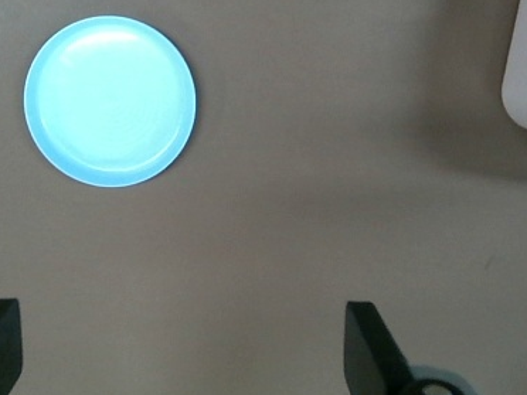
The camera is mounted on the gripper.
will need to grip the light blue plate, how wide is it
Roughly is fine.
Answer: around 18 centimeters
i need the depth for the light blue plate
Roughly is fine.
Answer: around 61 centimeters
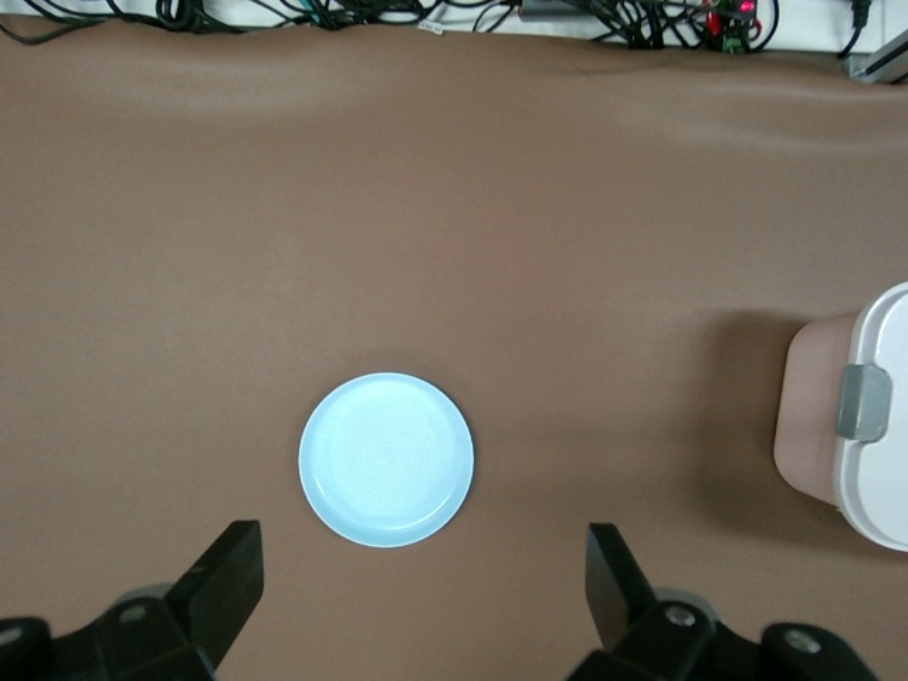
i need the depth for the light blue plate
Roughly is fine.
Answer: around 60 centimeters
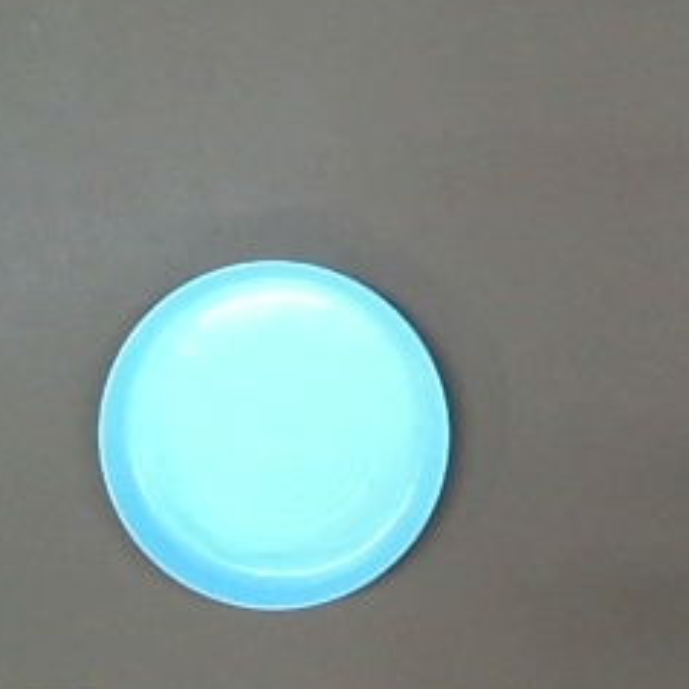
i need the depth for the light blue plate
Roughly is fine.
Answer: around 61 centimeters
